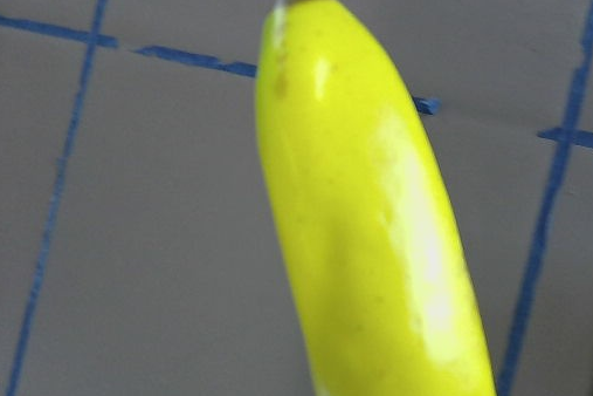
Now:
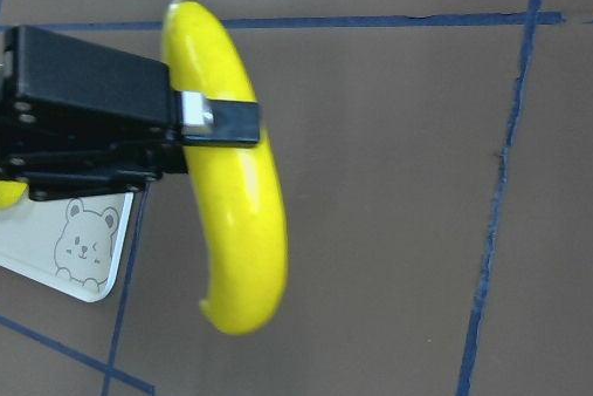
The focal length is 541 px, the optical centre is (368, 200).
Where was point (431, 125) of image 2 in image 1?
[13, 127]
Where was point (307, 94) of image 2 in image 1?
out of view
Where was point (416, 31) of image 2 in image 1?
[10, 33]
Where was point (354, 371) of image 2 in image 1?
out of view
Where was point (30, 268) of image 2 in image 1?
out of view
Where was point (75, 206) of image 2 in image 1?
out of view
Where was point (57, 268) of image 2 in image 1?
out of view
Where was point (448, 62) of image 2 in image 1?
[31, 69]
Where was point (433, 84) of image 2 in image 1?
[18, 88]
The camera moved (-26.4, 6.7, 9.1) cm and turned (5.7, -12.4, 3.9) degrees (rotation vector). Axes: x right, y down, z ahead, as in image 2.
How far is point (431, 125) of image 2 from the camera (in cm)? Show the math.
In image 1: (13, 127)
Lens distortion: small
With the camera's turn undone = (13, 127) rotated by (-5.7, 12.4, -3.9) degrees = (161, 204)
Parallax in x = 161 - 431 = -270 px
Pixels from centre = 161 - 368 = -207 px
Depth = (focal length * move right - pixels from centre * move ahead) / parallax = (541 * (-26.4) - (-207) * 9.1) / (-270) = (-14282.4 - (-1883.7)) / (-270) = -12398.7 / (-270) = 45.9 cm
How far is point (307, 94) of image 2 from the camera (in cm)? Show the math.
In image 1: out of view, so can't triangulate
Depth by eye ≈ 52.2 cm
